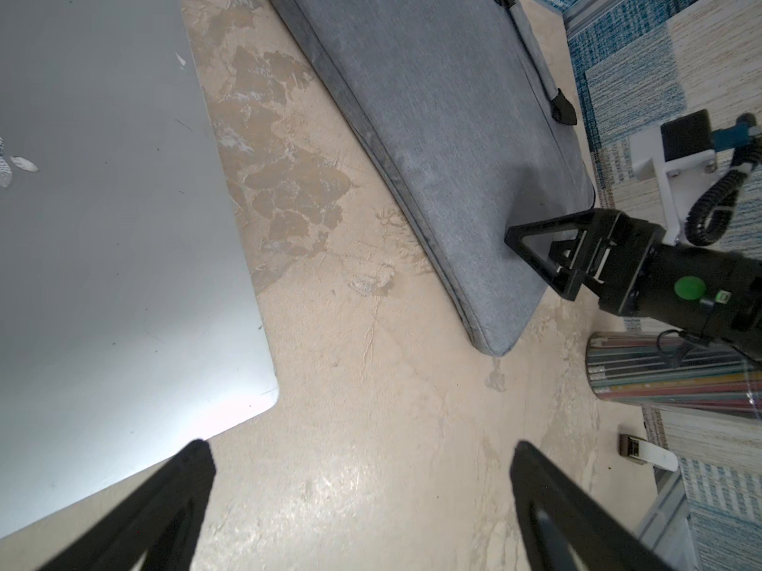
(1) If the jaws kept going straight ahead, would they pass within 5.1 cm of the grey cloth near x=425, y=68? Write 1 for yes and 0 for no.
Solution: 0
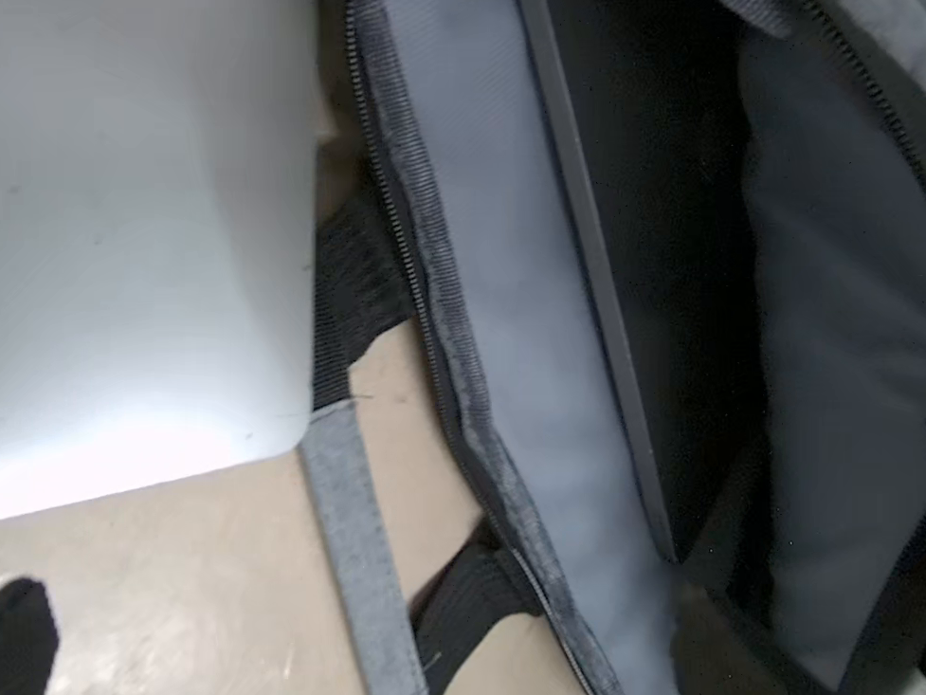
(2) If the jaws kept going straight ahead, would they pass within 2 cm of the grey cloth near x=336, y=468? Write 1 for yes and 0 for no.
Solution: 0
